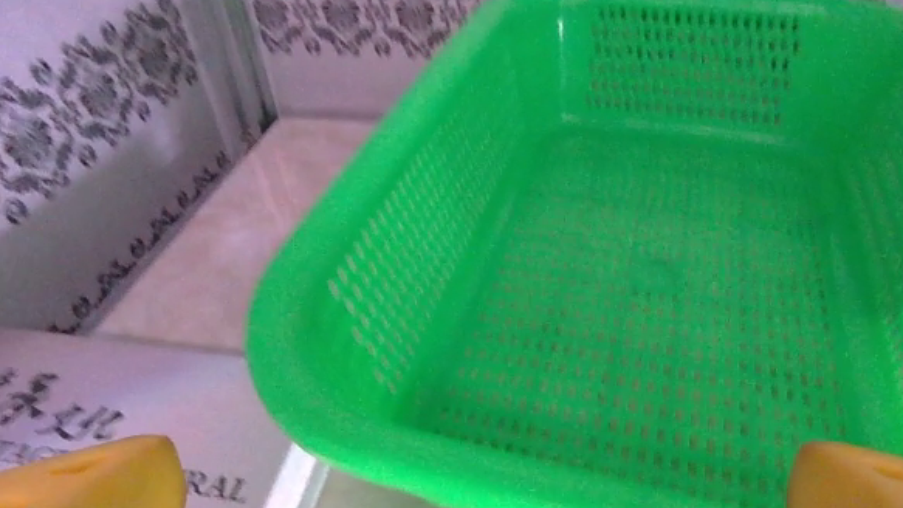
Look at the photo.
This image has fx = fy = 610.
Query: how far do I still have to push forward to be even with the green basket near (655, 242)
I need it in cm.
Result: Close to 24.6 centimeters.
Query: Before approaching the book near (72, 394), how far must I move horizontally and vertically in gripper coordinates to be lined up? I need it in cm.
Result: The sideways and vertical offset from the gripper's axis to the book near (72, 394) is 16.5 centimeters to the left and 8.6 centimeters down.
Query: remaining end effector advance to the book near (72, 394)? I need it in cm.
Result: Approx. 12.1 centimeters.
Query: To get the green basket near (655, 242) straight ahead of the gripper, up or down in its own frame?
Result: To aim directly at the green basket near (655, 242), the end effector must shift, in its own frame, down.
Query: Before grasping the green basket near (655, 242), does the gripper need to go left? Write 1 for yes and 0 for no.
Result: 0
